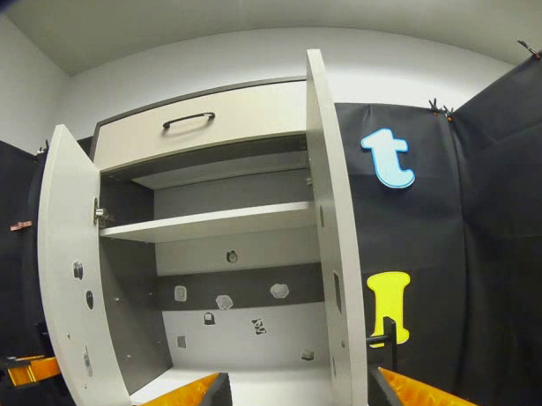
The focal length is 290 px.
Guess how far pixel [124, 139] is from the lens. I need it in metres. About 0.531 m.
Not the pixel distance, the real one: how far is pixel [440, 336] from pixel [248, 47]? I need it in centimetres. About 170.6 cm.
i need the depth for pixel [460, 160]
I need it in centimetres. About 93.1 cm.
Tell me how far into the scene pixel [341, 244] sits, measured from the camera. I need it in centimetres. About 22.2 cm.
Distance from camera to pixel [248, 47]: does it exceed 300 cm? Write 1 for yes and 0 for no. 0
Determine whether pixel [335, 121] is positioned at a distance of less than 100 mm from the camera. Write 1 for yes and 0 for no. 0
